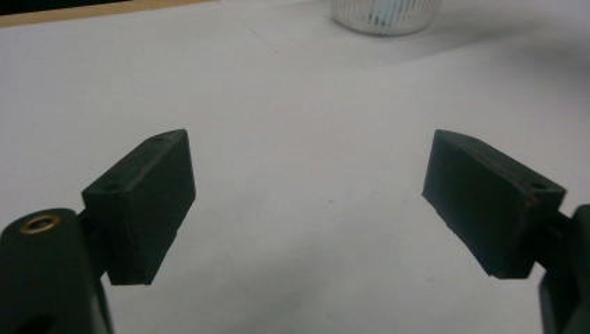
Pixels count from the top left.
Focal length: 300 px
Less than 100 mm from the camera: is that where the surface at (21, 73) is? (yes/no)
No.
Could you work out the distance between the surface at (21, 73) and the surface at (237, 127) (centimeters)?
It comes to 18.4 cm.
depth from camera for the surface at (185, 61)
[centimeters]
Approximately 26.6 cm.
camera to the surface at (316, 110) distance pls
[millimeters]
Its depth is about 230 mm.
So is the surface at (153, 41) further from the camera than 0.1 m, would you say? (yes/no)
Yes.
